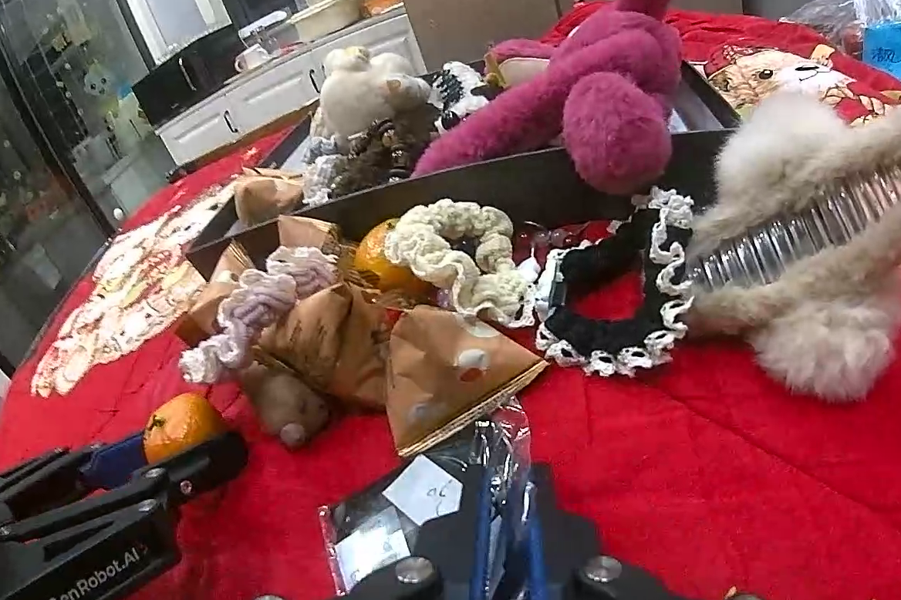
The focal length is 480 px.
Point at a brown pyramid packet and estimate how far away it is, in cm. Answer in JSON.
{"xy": [453, 368], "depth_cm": 14.2}
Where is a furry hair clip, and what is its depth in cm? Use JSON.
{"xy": [818, 218], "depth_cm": 11.7}
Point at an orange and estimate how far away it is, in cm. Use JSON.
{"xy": [187, 420], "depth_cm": 15.4}
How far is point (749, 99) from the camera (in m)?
0.27
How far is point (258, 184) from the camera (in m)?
0.25
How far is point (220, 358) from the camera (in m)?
0.14
